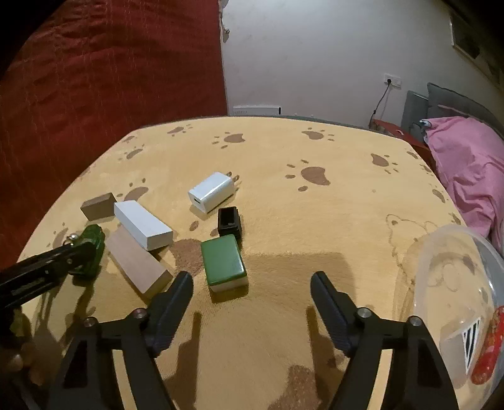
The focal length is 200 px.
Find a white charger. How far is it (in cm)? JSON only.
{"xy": [212, 191], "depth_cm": 19.2}
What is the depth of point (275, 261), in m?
0.159
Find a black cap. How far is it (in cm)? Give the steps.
Position in the image: (230, 220)
Edges: (217, 223), (240, 223)
Size in the image = 240 - 217 = 23 px
Actual size: about 2.0 cm
Distance = focal length * actual size / size in the image = 200 * 2.0 / 23 = 17.4 cm
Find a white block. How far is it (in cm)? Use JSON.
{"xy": [141, 225], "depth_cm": 16.2}
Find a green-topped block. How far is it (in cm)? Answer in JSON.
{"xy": [224, 260], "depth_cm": 14.0}
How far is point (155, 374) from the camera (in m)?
0.041
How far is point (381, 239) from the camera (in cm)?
16.4
